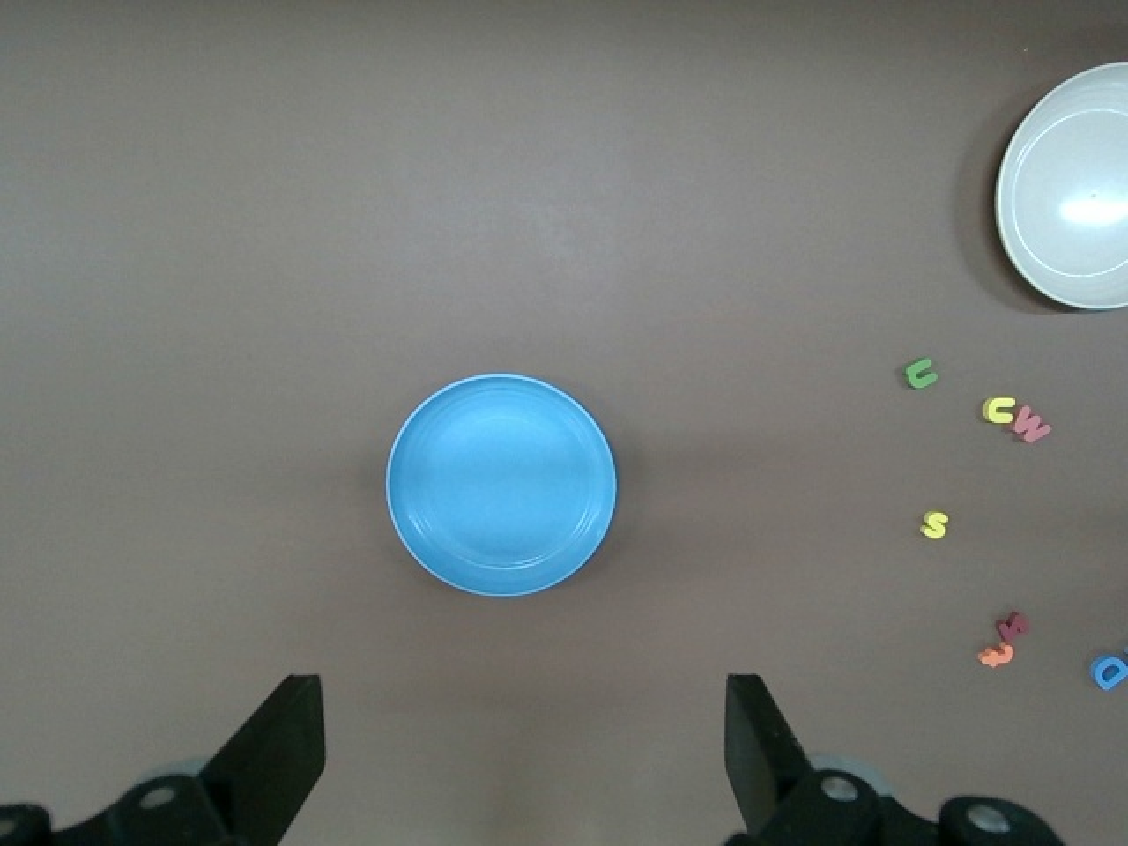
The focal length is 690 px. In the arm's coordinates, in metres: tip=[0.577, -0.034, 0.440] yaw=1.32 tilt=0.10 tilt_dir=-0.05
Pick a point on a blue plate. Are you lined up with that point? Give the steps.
Blue plate: pixel (499, 466)
Spot straight below the gripper: (546, 407)
Offset right in the picture ≈ -0.043 m
Offset up in the picture ≈ -0.052 m
Picture right, in the arm's axes = (cos(yaw), sin(yaw)) = (cos(1.32), sin(1.32)) = (0.248, 0.969)
Picture up, in the arm's axes = (-sin(yaw), cos(yaw)) = (-0.969, 0.248)
Move = offset right * picture right + offset up * picture up = -0.043 * (0.248, 0.969) + (-0.052) * (-0.969, 0.248) = (0.040, -0.055) m
Target = tip + move = (0.577, -0.034) + (0.040, -0.055) = (0.617, -0.089) m
Length of the move = sqrt(0.040^2 + (-0.055)^2) = 0.068 m
Lined up (within 0.02 m)? 0.068 >= 0.02, so no
